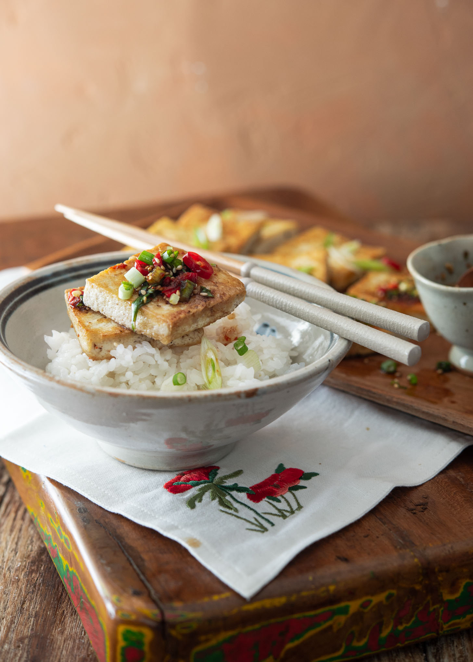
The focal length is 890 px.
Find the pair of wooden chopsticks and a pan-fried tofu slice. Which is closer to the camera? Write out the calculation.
Pair of wooden chopsticks: pixel (290, 294), depth ≈ 43.8 cm
Pan-fried tofu slice: pixel (160, 308), depth ≈ 39.8 cm
Depths: 39.8 < 43.8
Closer to the camera: pan-fried tofu slice
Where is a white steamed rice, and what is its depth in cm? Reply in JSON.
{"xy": [173, 361], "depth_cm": 41.5}
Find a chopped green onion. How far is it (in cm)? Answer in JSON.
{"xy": [210, 364], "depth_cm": 40.6}
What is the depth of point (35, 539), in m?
0.439
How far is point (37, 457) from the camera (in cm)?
42.5
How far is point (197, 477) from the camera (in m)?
0.412
